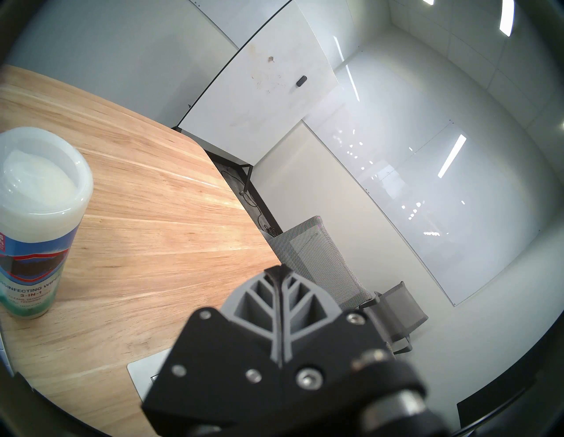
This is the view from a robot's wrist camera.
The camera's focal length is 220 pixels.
sensor-to-spot at column 391, row 255 distance: 2.21 m
sensor-to-spot at column 379, row 221 distance: 2.30 m
sensor-to-spot at column 403, row 150 distance: 2.24 m
sensor-to-spot at column 229, row 155 distance: 2.84 m
sensor-to-spot at column 125, row 280 distance: 0.33 m
sensor-to-spot at column 134, row 335 distance: 0.29 m
